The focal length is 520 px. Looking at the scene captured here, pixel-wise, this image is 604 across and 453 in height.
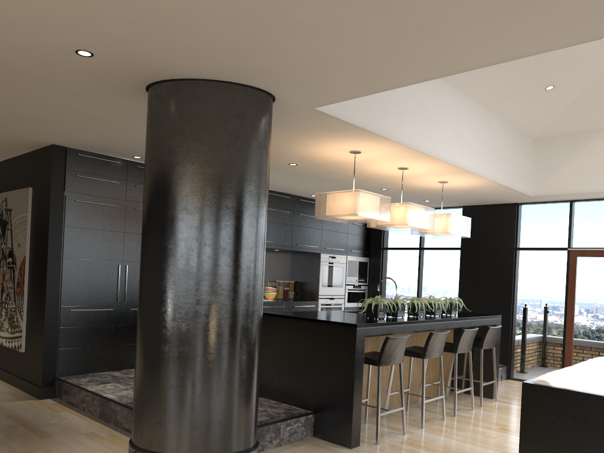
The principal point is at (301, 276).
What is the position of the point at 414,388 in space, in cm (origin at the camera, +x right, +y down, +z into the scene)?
(136, 136, 631)

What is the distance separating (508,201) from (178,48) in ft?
20.6

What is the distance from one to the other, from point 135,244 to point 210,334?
3221mm

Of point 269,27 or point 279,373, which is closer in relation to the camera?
point 269,27

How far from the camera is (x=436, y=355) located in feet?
17.6

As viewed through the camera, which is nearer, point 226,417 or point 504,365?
point 226,417

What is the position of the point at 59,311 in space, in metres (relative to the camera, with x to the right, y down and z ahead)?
(-2.64, 0.38, 5.67)

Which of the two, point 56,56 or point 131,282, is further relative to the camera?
point 131,282

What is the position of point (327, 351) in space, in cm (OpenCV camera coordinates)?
(23, 67, 465)

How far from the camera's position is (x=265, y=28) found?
2699mm

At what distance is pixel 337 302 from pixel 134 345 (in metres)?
3.93

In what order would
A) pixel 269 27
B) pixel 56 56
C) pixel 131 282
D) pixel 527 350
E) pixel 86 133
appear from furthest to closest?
pixel 527 350 > pixel 131 282 > pixel 86 133 > pixel 56 56 > pixel 269 27

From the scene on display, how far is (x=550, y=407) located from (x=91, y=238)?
16.0 ft

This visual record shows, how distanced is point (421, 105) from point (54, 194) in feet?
12.9

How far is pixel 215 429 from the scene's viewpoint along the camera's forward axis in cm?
351

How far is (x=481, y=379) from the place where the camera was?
6211mm

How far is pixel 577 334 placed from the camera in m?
7.41

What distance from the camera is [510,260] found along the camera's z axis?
8.07 m

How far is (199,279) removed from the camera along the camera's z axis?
11.4 feet

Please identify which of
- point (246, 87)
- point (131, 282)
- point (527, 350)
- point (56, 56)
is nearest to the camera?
point (56, 56)

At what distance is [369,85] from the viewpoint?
11.3 feet

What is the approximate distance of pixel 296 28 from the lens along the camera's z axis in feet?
8.80

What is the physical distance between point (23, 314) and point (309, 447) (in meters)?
3.67
